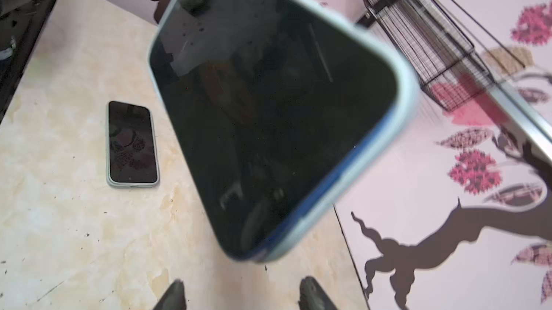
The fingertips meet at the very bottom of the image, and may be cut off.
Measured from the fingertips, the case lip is 0.08 m away.
